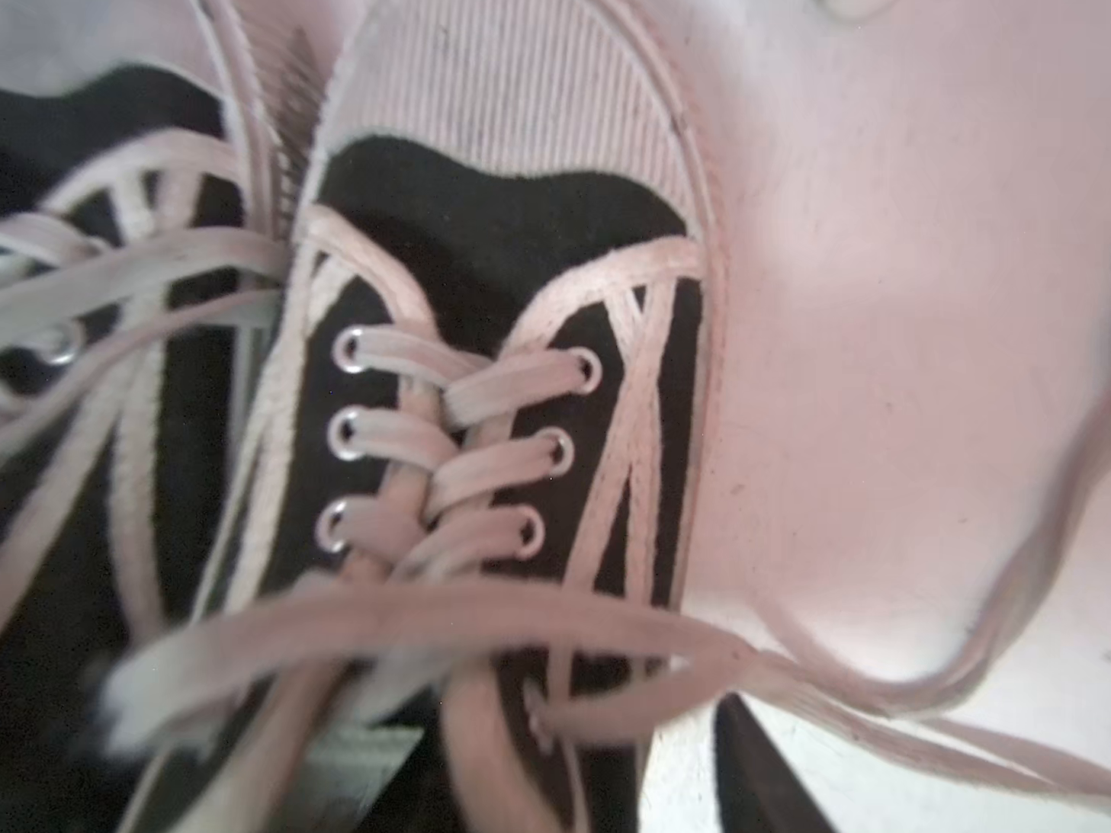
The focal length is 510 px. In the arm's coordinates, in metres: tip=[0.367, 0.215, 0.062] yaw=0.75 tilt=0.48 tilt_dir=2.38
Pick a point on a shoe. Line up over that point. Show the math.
Shoe: pixel (81, 221)
Spot straight below the gripper: (604, 725)
Error right in the image ≈ -0.101 m
Error up in the image ≈ 0.088 m
Image right, in the arm's axes = (cos(yaw), sin(yaw)) = (cos(0.75), sin(0.75)) = (0.732, 0.682)
Image up, in the arm's axes = (-sin(yaw), cos(yaw)) = (-0.682, 0.732)
Move = error right · image right + error up · image up = -0.101 · (0.732, 0.682) + 0.088 · (-0.682, 0.732) = (-0.134, -0.004) m
Target = tip + move = (0.367, 0.215) + (-0.134, -0.004) = (0.233, 0.211) m
Distance to move = √((-0.134)² + (-0.004)²) = 0.134 m
Lined up already (within 0.02 m)? 0.134 ≥ 0.02, so no
